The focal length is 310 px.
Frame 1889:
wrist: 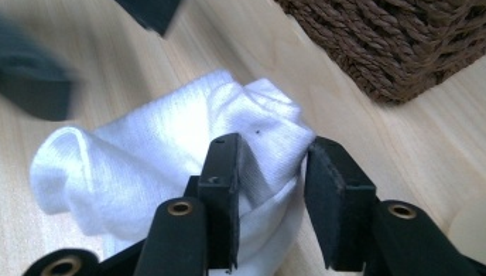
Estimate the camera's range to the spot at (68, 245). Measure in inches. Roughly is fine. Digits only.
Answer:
5
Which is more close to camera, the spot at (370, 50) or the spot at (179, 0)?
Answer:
spot at (179, 0)
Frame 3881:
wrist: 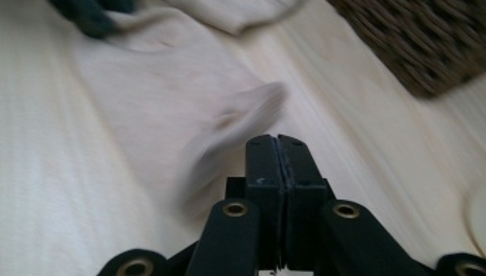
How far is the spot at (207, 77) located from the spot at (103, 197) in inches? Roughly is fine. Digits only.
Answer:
3
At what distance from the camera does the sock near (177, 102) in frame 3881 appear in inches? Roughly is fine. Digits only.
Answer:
7
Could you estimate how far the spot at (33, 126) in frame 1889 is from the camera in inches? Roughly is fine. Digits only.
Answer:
6
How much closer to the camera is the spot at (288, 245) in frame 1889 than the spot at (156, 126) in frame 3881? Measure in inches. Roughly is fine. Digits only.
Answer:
2
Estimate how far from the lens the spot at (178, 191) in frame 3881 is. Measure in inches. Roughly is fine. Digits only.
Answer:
5
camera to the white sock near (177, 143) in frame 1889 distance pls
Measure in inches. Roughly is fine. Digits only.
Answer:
4
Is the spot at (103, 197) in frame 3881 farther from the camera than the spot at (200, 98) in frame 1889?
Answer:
Yes
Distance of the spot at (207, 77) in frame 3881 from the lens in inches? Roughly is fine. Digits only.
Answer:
7
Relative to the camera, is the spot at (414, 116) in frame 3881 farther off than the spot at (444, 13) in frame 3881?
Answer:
Yes
